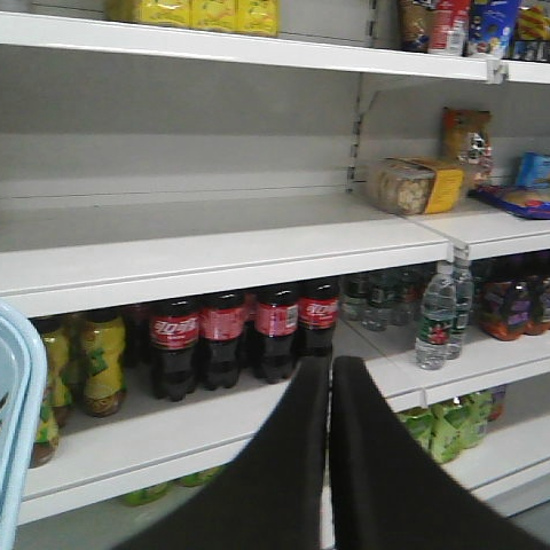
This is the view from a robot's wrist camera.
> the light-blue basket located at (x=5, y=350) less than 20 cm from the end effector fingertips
No.
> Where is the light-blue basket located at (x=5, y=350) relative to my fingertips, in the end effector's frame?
Left 17.3 cm / down 8.6 cm / forward 17.0 cm.
